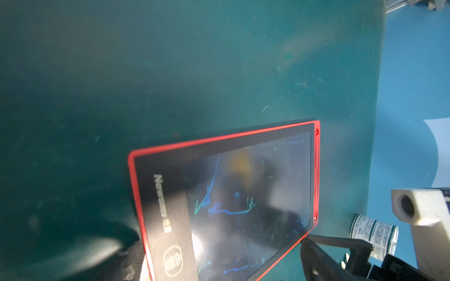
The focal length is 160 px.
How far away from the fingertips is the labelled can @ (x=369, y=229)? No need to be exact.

Around 15 inches.

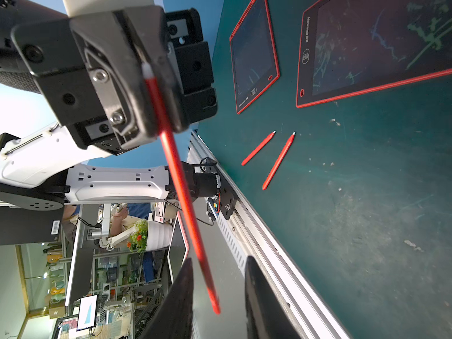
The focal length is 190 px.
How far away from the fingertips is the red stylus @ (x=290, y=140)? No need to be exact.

Around 10 inches.

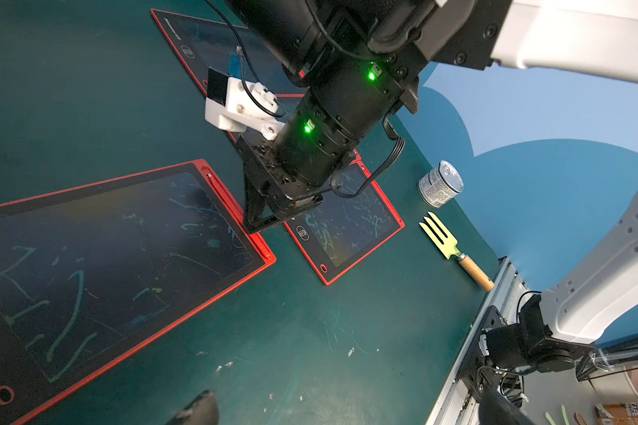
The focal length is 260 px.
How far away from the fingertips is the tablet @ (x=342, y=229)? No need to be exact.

Around 12 inches.

